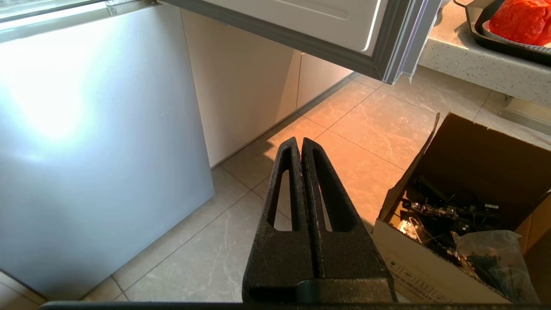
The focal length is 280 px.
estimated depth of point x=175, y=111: 79.7 cm
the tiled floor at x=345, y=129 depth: 150.4 cm
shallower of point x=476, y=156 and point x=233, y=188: point x=476, y=156
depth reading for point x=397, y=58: 34.0 cm
